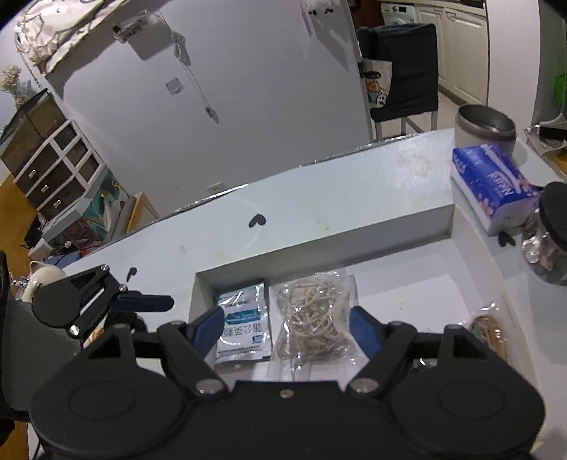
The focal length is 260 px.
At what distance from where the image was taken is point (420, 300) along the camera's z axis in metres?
0.256

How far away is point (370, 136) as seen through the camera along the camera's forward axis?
1102mm

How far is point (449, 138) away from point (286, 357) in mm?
448

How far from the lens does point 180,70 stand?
29.54 inches

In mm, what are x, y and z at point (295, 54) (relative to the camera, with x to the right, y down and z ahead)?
(22, -696, 774)

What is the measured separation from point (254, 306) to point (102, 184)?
41.60 inches

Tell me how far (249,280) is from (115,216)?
1.000 m

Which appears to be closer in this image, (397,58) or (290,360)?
(290,360)

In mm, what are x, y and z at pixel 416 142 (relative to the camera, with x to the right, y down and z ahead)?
(226, -183, 403)

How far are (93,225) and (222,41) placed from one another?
0.854m

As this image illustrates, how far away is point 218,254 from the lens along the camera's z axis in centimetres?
38.9

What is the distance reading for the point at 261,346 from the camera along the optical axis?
0.279 meters

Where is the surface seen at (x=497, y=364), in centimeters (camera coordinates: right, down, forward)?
(5.9, 3.4, 5.1)

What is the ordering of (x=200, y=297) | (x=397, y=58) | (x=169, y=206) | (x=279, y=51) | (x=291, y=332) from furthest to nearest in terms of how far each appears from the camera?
1. (x=169, y=206)
2. (x=397, y=58)
3. (x=279, y=51)
4. (x=200, y=297)
5. (x=291, y=332)

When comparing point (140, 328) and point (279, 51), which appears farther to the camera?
point (279, 51)

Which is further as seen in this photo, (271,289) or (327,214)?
(327,214)

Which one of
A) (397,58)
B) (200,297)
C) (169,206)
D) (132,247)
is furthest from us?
(169,206)

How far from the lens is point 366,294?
0.281m

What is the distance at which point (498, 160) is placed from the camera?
0.822 feet

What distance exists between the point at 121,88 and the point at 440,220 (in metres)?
1.115

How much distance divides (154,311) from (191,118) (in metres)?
0.949

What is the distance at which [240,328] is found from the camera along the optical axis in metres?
0.298

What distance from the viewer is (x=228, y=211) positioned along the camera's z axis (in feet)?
1.446
